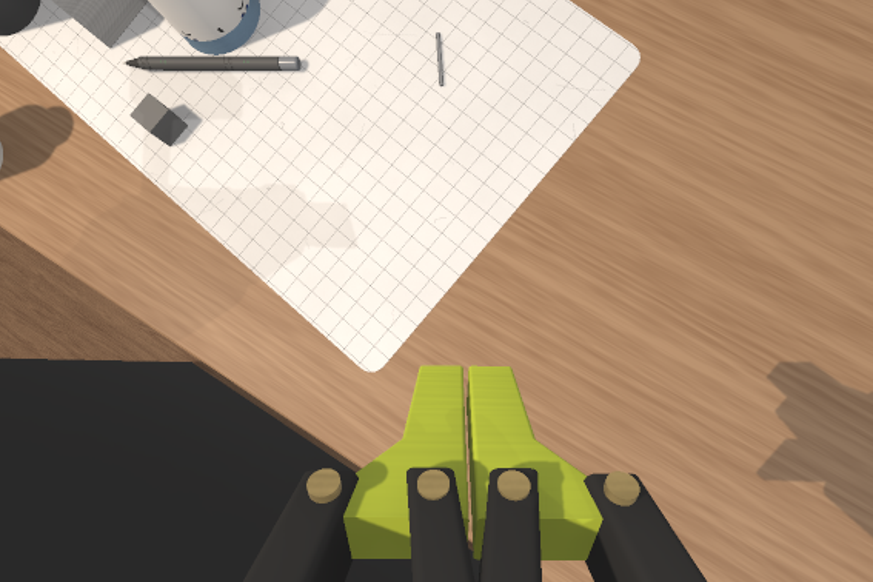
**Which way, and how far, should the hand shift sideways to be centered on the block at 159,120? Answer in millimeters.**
About 209 mm left.

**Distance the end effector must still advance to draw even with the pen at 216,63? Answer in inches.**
Approx. 12.9 in.

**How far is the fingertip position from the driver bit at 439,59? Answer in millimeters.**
314 mm away.

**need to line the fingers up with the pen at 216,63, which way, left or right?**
Left.

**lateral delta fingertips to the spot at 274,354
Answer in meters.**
My estimate is 0.127 m left.

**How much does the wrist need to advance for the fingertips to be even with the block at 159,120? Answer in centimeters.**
Approximately 28.7 cm.

